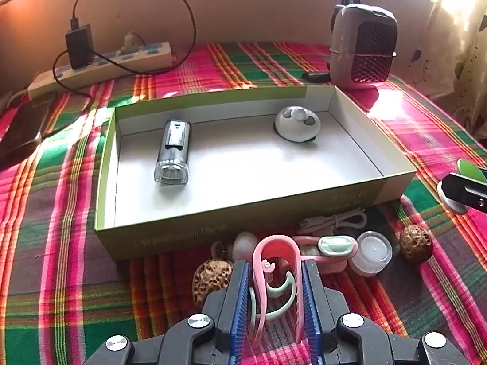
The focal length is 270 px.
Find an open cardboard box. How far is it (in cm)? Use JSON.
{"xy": [238, 220], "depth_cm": 16.7}
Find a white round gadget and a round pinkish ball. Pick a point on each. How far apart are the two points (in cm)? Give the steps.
White round gadget: pixel (298, 123), depth ~ 25.8 cm
Round pinkish ball: pixel (244, 242), depth ~ 15.5 cm
Offset in the image plane ~ 10.6 cm
Depth offset = 25.8 - 15.5 = 10.3 cm
Straight-line distance = sqrt(offset in the image plane**2 + depth offset**2) = sqrt(10.6**2 + 10.3**2) = 14.8 cm
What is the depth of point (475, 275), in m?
0.183
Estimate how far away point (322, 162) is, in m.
0.249
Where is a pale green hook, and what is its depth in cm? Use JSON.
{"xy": [279, 296], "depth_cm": 11.8}
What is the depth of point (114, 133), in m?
0.212
